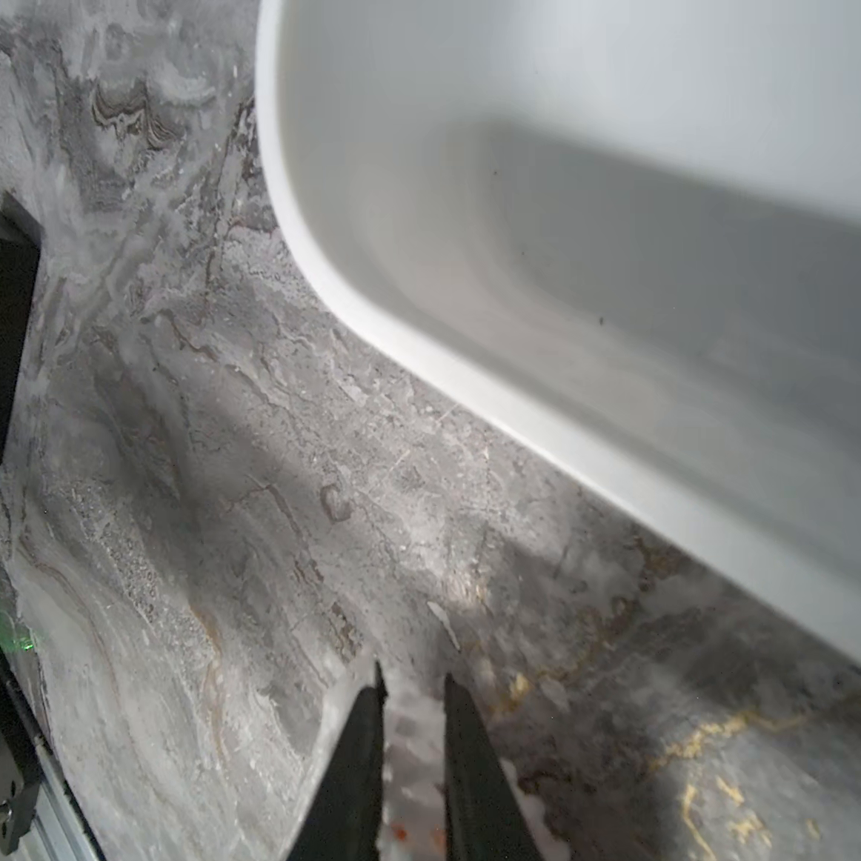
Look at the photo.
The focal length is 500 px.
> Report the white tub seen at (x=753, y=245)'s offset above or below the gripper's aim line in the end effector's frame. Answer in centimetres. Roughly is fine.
Up by 7 centimetres.
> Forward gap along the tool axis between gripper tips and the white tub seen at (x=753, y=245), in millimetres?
44 millimetres.
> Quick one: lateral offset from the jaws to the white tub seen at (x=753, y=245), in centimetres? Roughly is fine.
Right by 7 centimetres.
